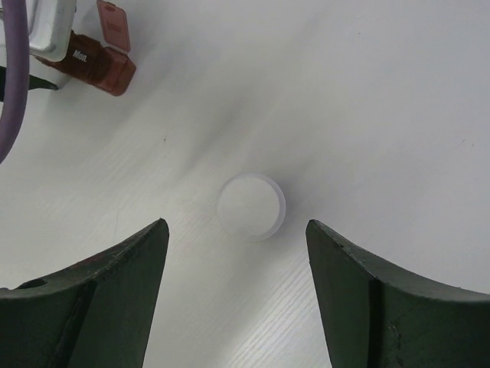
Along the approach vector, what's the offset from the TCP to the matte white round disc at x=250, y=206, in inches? 1.4
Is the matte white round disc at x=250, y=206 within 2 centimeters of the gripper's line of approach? nope
